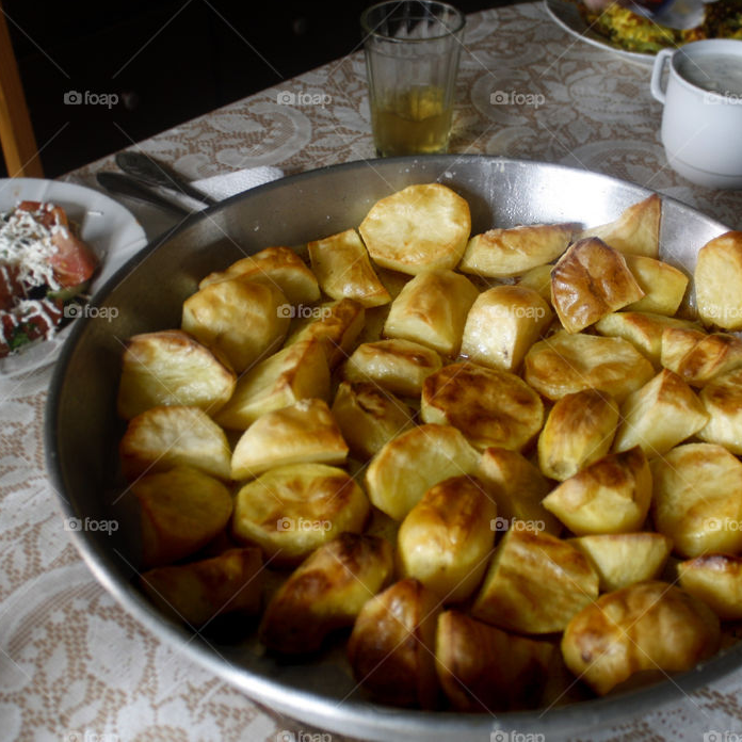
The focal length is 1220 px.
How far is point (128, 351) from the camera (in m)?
0.590
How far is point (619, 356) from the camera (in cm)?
61.8
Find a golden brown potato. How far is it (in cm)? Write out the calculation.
Position in the image: (640, 634)
Edge pixels: (561, 651), (716, 617)
Span in the image = √((716 − 561)² + (651 − 617)²) = 159 px
Real span ≈ 6.6 cm
Distance = focal length × real span ÷ span in the image = 1220 × 6.6 ÷ 159 = 50.6 cm
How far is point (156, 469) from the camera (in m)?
0.559
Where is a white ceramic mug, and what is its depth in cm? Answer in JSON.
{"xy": [724, 117], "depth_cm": 74.7}
